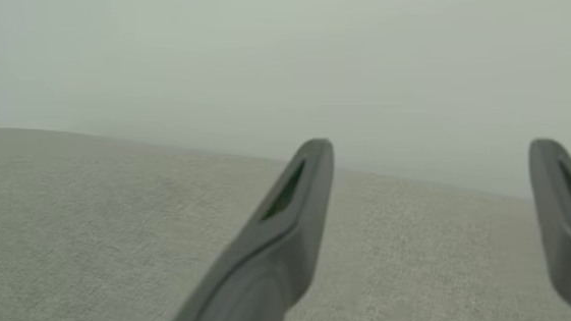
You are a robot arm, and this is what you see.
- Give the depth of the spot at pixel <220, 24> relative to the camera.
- around 28.1 in
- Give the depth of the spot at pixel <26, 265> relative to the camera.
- around 16.1 in
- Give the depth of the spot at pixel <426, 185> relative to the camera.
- around 19.3 in
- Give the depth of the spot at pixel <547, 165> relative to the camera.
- around 3.4 in
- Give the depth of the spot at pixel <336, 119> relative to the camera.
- around 27.3 in
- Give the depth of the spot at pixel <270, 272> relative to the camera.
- around 3.3 in
